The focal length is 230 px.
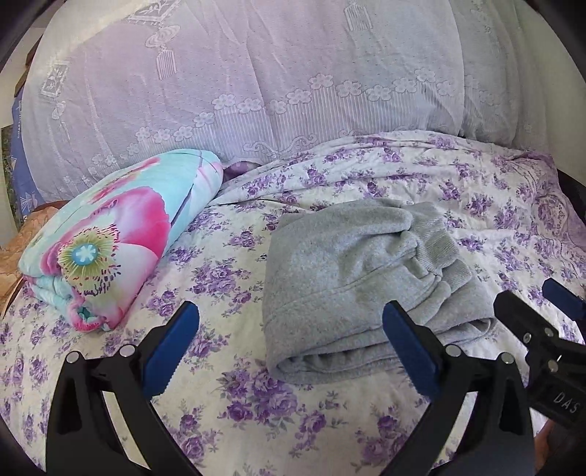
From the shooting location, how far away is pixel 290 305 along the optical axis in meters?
0.187

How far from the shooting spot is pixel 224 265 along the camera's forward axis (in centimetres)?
30.4

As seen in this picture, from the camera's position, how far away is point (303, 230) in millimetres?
263

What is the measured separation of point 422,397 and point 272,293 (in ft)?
0.555

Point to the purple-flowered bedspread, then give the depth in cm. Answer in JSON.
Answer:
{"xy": [227, 395], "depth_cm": 15.4}

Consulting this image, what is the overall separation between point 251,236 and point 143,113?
0.430 meters

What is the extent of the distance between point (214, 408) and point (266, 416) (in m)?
0.045

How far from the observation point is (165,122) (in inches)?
16.69

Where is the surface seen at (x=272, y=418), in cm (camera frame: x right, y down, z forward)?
(-1.4, 14.0, 13.7)

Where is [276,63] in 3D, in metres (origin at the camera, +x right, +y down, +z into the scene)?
(-0.029, -0.368, 0.361)

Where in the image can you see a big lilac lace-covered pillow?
[256, 81]

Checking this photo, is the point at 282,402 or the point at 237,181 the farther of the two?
the point at 237,181

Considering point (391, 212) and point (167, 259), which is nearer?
point (391, 212)

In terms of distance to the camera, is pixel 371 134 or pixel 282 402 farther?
pixel 371 134

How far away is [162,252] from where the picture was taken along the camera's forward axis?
0.970ft

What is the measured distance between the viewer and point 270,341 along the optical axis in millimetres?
171

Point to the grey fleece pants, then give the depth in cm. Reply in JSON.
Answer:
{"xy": [352, 286], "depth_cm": 19.4}

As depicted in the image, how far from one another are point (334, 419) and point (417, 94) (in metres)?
0.536

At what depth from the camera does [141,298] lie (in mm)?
237

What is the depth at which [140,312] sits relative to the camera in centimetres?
22.1
